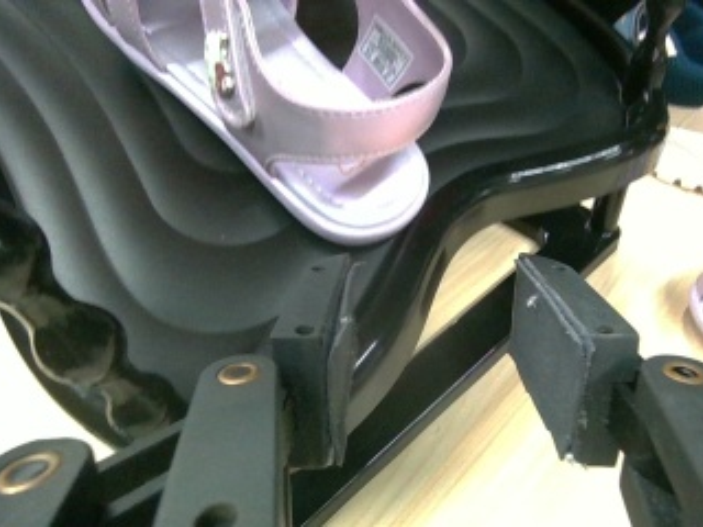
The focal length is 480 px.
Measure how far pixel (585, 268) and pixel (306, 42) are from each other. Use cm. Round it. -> 20
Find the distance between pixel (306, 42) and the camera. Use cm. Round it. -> 19
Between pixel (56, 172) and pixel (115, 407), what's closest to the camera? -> pixel (115, 407)
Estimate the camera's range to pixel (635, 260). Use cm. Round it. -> 28
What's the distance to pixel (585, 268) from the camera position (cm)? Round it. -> 27
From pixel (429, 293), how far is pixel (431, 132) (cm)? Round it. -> 7
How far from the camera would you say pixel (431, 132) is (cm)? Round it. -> 19
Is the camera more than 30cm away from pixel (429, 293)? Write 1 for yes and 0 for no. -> 0
